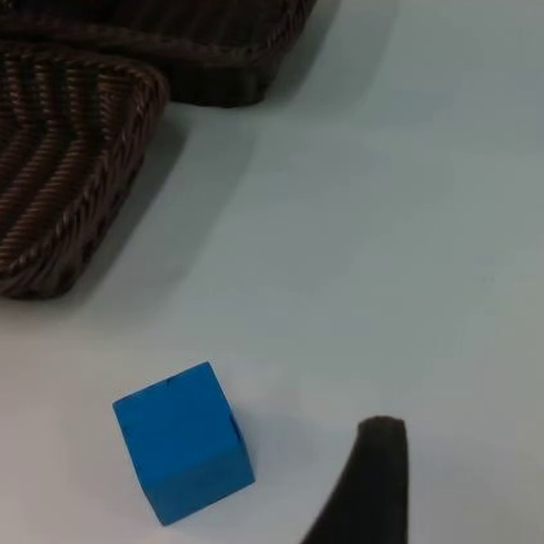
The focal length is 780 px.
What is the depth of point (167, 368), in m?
0.45
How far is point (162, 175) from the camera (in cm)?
55.0
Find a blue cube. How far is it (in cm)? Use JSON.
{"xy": [184, 442], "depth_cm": 37.0}
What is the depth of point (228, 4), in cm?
65.3
